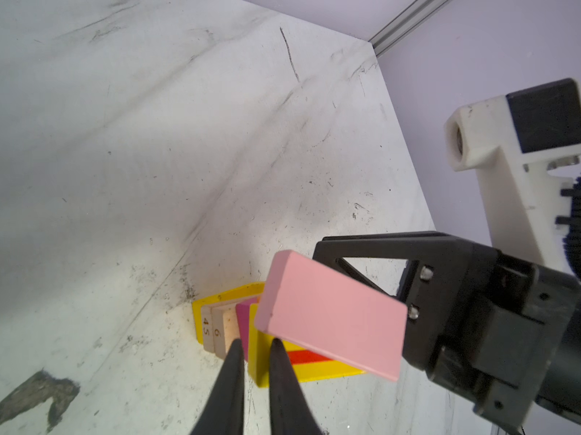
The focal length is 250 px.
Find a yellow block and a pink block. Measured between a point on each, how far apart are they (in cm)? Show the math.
Yellow block: pixel (322, 373), depth ≈ 10.8 cm
Pink block: pixel (320, 310), depth ≈ 9.1 cm
Offset in the image plane ≈ 3.3 cm
Depth offset = 10.8 - 9.1 = 1.7 cm
Straight-line distance = √(offset in the image plane² + depth offset²) = √(3.3² + 1.7²) = 3.7 cm
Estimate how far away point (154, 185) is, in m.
0.183
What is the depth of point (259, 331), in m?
0.091
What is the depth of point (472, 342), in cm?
10.8
